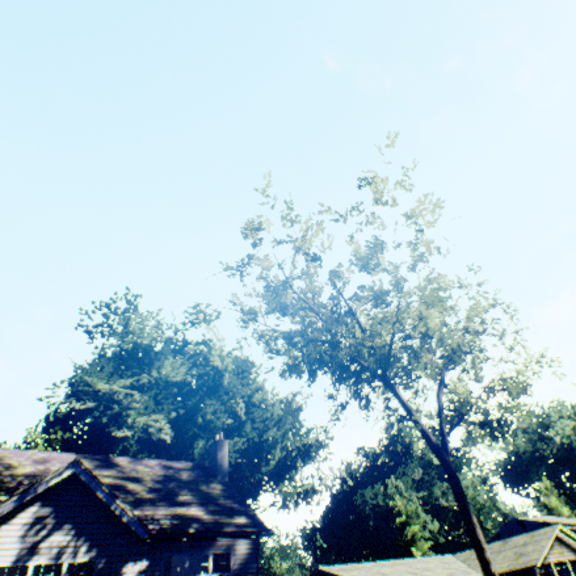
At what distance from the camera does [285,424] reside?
5437cm

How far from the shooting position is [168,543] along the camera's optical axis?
1651 centimetres

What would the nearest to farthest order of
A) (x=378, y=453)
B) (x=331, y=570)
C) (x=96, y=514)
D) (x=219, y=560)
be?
1. (x=96, y=514)
2. (x=219, y=560)
3. (x=331, y=570)
4. (x=378, y=453)

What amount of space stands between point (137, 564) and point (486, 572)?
43.4ft

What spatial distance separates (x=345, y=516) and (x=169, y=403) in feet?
120

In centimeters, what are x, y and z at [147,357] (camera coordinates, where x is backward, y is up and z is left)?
(-4722, -742, 1455)

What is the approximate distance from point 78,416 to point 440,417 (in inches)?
1277

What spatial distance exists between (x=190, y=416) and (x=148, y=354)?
8484mm

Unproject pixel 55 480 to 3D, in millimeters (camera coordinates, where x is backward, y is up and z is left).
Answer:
(-15263, -6414, 7568)

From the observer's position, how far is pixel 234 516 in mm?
19011

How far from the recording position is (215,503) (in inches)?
781

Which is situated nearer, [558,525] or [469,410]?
[469,410]

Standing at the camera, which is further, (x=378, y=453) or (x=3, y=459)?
(x=378, y=453)

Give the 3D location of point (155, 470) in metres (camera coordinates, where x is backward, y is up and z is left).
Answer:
(-21.77, -8.90, 6.25)

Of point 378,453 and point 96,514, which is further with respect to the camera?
point 378,453

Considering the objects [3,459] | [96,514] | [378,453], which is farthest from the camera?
[378,453]

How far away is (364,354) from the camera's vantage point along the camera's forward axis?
25.6 m

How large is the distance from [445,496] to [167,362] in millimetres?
48255

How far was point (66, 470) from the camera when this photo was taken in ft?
51.1

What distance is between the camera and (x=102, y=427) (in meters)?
41.6

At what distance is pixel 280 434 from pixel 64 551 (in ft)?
139

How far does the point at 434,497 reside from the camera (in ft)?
214

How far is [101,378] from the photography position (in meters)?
45.7
